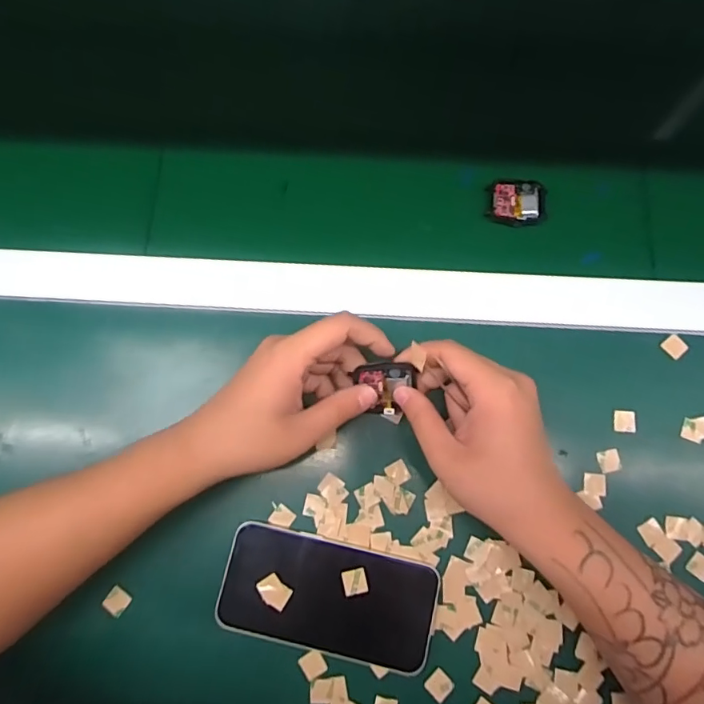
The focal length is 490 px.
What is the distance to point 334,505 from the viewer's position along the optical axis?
1.177ft

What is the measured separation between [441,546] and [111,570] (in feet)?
0.776

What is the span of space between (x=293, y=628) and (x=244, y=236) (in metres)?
0.305

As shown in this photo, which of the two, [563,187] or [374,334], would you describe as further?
[563,187]

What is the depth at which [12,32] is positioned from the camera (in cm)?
67.4

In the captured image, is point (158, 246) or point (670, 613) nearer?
point (670, 613)

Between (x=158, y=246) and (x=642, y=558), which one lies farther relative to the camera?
(x=158, y=246)

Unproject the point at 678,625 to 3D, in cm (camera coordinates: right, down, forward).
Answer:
(18.3, 15.3, 27.7)

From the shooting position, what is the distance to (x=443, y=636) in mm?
343

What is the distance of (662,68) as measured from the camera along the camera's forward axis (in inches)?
32.34

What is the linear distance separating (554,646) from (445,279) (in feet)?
1.144

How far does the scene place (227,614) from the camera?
339mm

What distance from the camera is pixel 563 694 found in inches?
13.14

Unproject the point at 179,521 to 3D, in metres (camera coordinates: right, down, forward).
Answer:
(-0.127, 0.125, 0.364)

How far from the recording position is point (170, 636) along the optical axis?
1.159 ft

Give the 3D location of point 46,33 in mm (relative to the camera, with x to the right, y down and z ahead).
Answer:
(-434, -453, 701)

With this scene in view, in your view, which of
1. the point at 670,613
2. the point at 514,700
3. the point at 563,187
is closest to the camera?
the point at 670,613

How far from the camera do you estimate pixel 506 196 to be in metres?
0.403

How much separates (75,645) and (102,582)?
0.132 feet

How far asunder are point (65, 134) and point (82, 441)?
24.89 inches

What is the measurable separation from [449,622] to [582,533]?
0.121 meters

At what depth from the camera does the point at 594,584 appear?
0.278m

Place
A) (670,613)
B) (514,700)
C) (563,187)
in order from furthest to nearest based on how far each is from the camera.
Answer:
(563,187) → (514,700) → (670,613)
